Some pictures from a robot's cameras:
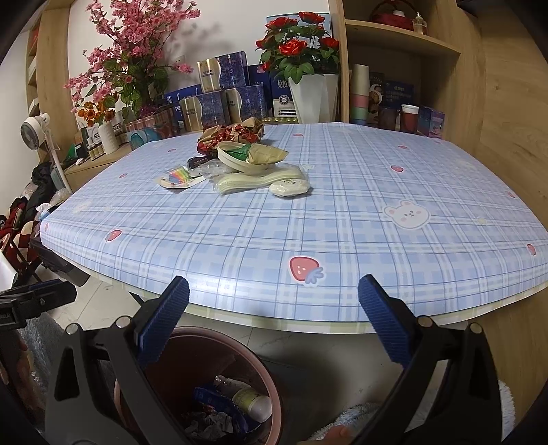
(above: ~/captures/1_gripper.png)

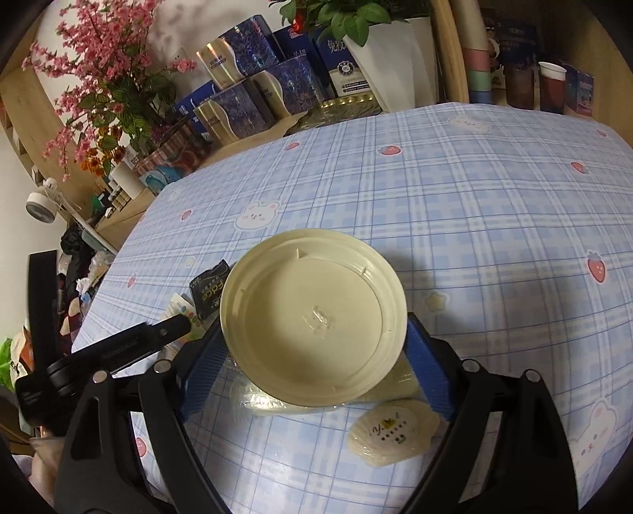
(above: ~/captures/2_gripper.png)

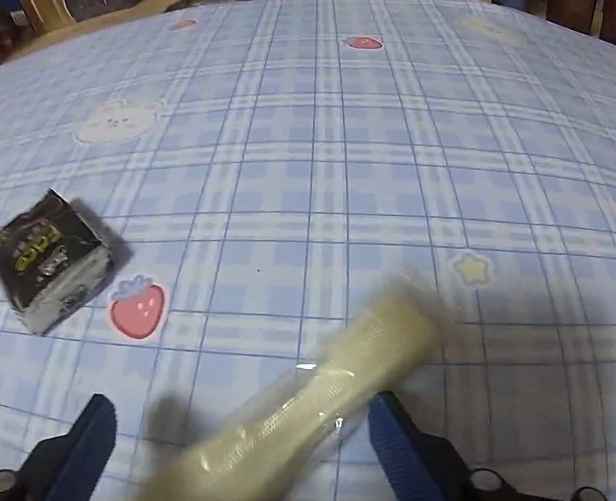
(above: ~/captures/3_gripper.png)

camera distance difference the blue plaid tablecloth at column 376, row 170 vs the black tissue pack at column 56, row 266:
5 centimeters
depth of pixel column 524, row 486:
10 centimeters
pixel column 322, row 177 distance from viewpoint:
19 centimeters
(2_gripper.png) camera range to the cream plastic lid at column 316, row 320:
12 centimeters
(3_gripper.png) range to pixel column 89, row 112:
25 centimeters
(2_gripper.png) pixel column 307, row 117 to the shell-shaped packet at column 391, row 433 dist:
62 centimeters
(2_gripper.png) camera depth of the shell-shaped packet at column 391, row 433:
10 centimeters
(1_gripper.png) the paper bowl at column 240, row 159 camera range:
29 centimeters
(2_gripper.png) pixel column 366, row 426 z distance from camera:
11 centimeters
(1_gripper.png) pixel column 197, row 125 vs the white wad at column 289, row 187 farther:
pixel column 197, row 125
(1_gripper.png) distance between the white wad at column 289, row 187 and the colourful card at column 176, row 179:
20 centimeters
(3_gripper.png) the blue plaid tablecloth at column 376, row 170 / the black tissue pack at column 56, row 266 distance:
15 centimeters
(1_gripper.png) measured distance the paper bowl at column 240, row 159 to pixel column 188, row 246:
15 centimeters
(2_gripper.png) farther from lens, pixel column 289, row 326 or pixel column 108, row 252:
pixel column 108, row 252
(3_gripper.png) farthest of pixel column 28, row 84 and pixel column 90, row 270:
pixel column 28, row 84
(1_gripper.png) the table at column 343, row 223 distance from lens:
21 centimeters
